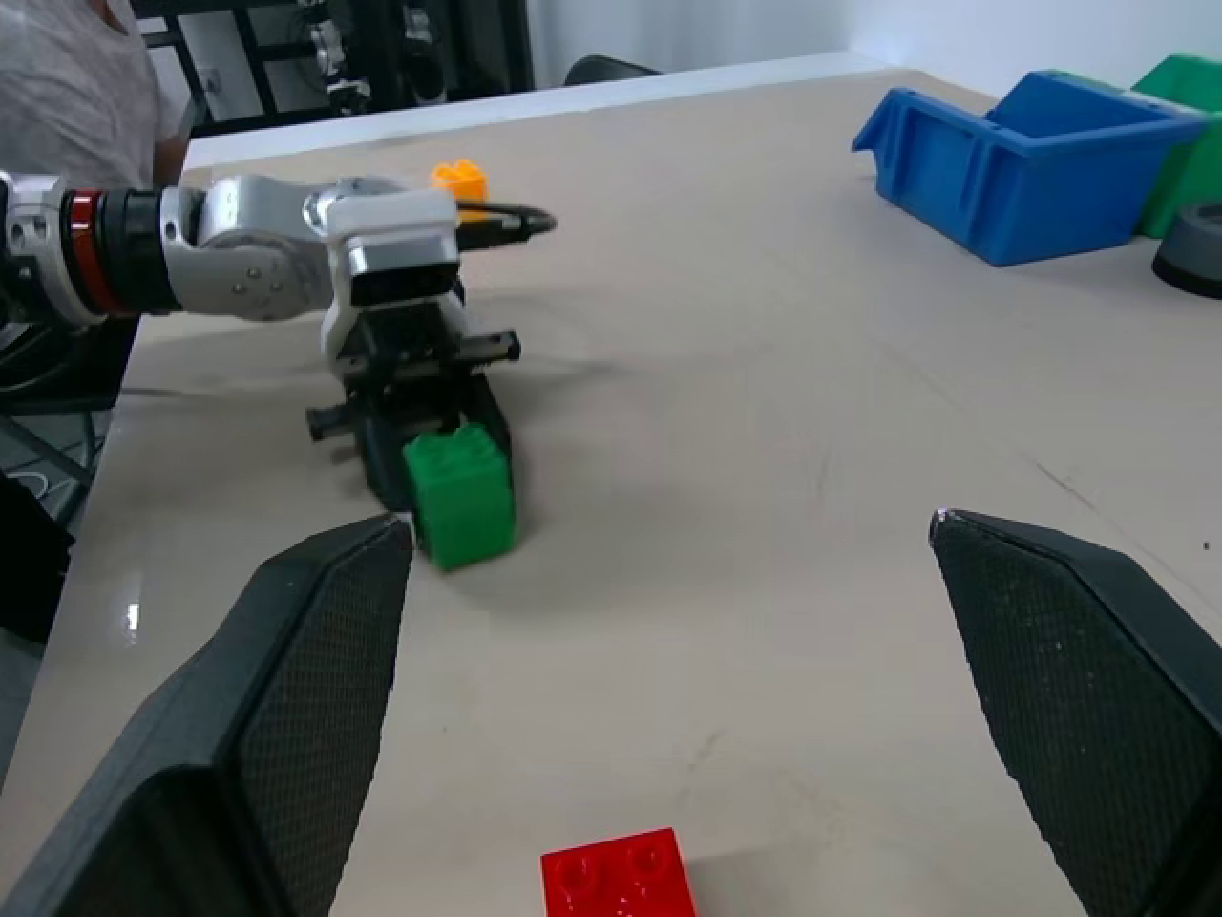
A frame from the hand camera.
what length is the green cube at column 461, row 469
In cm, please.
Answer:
5.1 centimeters.
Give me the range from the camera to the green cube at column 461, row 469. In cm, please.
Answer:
27.9 centimeters.
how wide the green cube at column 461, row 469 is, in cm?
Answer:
3.5 centimeters.
